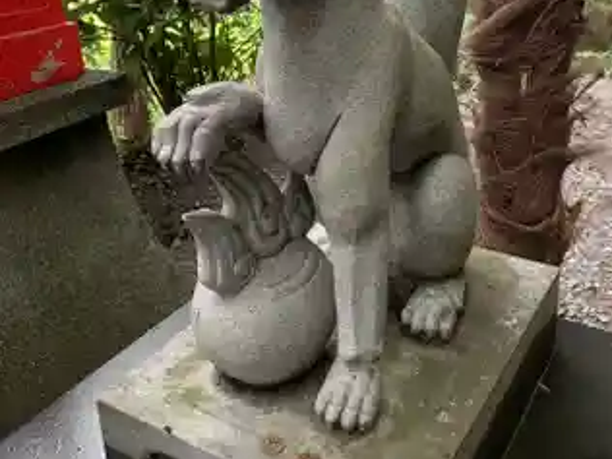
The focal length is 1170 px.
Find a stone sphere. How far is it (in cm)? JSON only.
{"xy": [270, 318], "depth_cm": 97.4}
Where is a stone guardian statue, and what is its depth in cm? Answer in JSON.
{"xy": [334, 61], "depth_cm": 94.1}
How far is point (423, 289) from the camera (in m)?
1.114
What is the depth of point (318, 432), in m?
0.982
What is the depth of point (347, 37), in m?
0.941
